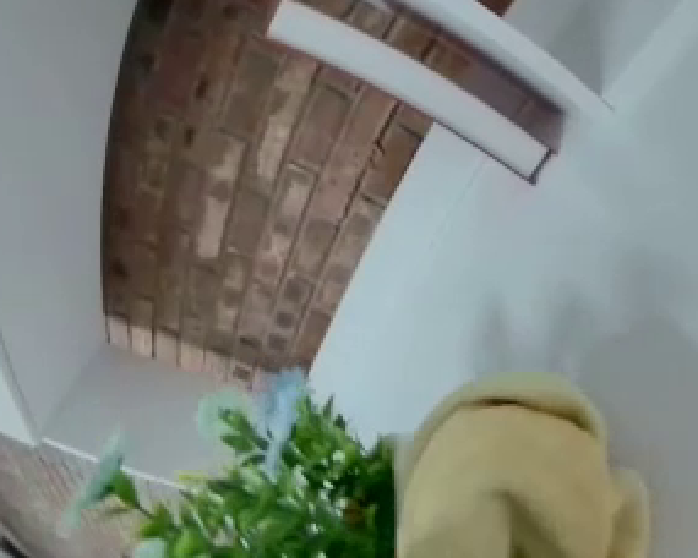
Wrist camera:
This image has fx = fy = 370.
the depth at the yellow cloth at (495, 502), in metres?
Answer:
Approximately 0.077 metres
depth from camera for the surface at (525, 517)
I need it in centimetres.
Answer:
Approximately 7.4 centimetres
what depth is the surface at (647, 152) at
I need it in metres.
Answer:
Approximately 0.189 metres
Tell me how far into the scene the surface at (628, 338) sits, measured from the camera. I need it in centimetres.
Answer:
Approximately 15.2 centimetres
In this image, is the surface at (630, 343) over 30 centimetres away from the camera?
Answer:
No
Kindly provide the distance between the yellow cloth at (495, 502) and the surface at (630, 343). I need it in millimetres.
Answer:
Approximately 130 millimetres
